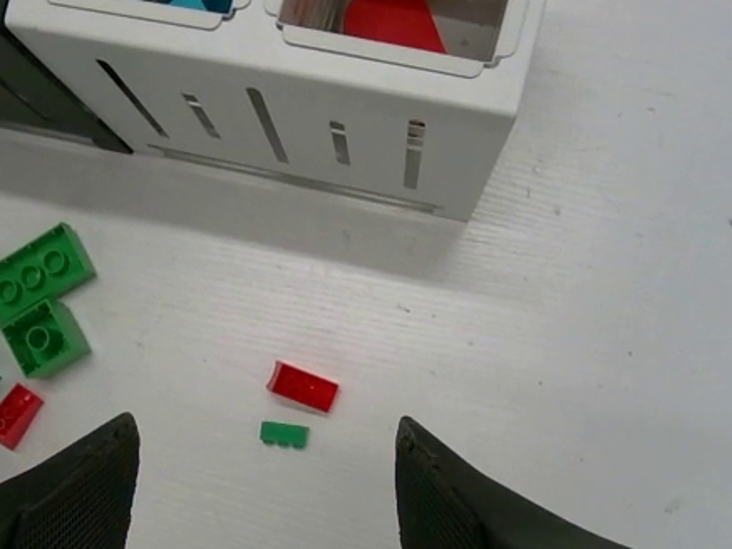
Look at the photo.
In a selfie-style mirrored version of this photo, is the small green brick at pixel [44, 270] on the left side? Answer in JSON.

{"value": "no"}

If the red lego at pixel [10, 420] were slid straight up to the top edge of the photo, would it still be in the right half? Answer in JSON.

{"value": "no"}

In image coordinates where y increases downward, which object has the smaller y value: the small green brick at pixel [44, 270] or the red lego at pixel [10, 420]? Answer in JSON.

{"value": "the small green brick"}

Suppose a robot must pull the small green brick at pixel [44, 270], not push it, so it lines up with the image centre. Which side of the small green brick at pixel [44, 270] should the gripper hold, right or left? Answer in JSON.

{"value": "right"}

